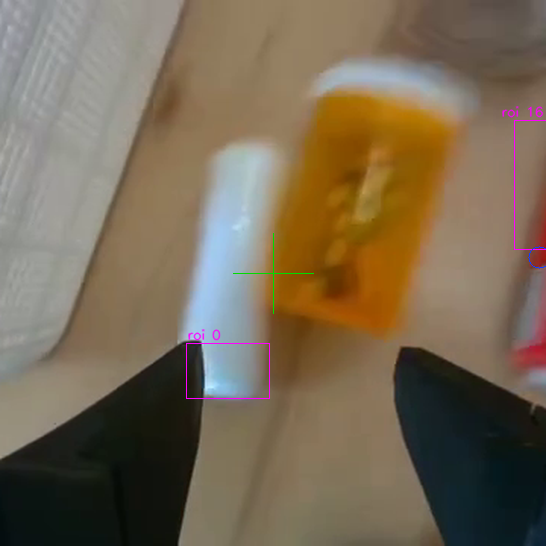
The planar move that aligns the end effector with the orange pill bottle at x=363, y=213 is 1 inch right and 1 inch up.
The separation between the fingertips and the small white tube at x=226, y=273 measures 2 inches.
